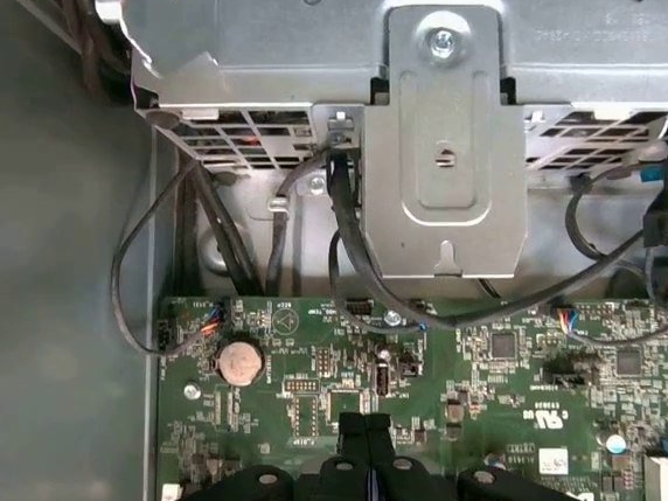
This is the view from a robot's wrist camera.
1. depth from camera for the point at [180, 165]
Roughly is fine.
About 0.22 metres
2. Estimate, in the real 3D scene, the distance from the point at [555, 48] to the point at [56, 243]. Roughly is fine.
About 0.17 metres
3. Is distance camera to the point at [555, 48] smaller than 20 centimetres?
Yes
